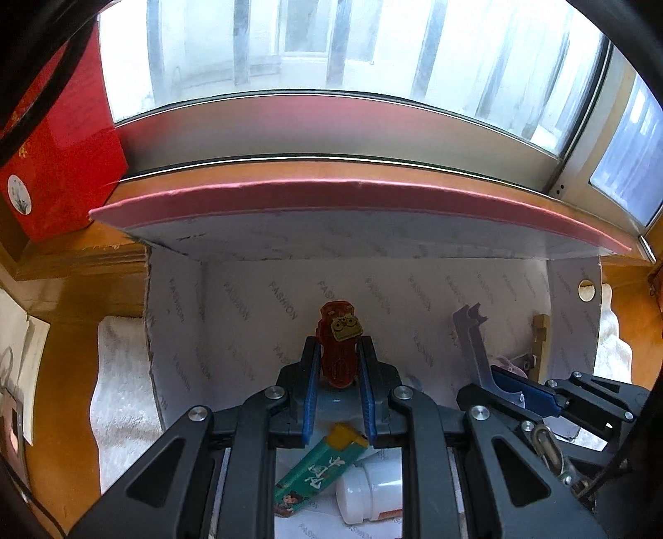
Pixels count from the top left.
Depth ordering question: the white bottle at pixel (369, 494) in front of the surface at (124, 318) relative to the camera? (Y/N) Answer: Y
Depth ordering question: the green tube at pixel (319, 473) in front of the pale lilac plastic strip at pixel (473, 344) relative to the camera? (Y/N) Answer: Y
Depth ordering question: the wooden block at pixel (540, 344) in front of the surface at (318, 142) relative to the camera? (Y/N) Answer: Y
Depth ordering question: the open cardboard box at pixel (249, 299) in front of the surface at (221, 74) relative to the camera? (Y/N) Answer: Y
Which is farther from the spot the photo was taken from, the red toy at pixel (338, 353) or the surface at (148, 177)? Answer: Of the pair the red toy at pixel (338, 353) and the surface at (148, 177), the one farther out is the surface at (148, 177).
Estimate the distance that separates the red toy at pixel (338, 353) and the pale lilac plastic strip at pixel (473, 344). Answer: The direct distance between the red toy at pixel (338, 353) and the pale lilac plastic strip at pixel (473, 344) works out to 8.1 centimetres.
